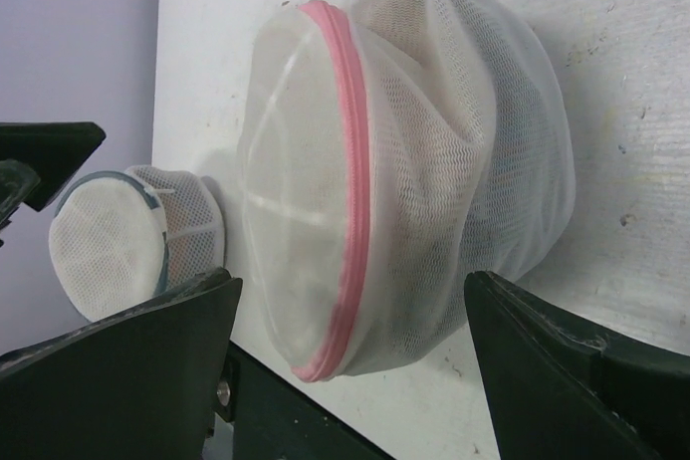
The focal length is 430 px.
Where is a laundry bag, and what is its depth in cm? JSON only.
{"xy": [406, 178], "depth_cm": 13.3}
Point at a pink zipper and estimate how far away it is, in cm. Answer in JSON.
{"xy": [331, 19], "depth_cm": 14.8}
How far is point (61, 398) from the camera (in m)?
0.06
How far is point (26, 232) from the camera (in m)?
0.65
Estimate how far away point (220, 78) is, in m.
0.51
